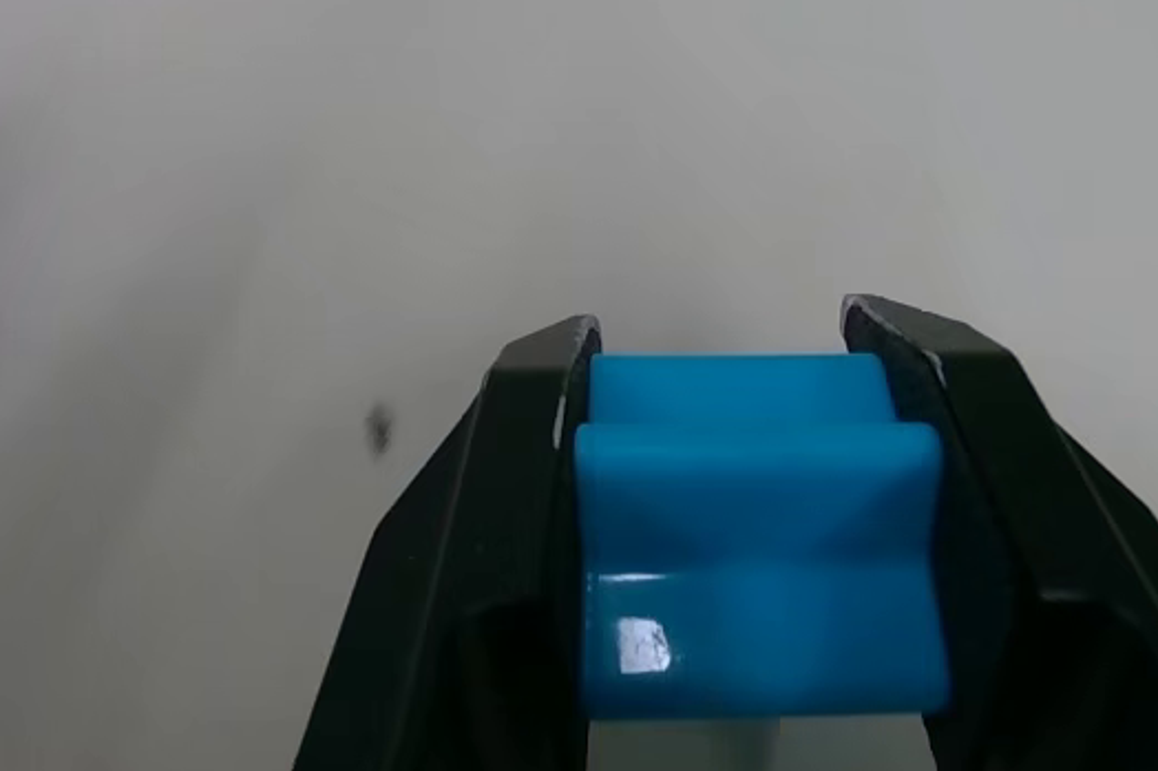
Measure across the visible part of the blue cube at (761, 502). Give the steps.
Actual span ≈ 3.1 cm
Edges: (757, 359), (767, 717)
Span in pixels = √((767 - 757)² + (717 - 359)²) = 358 px
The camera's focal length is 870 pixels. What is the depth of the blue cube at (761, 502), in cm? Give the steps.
Distance = focal length · actual span / span in pixels = 870 · 3.1 / 358 = 7.5 cm
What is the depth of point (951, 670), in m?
0.06
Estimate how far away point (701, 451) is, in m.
0.07
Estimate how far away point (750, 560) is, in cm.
6.9
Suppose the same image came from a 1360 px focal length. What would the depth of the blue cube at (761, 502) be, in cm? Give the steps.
Distance = focal length · actual span / span in pixels = 1360 · 3.1 / 358 = 11.8 cm
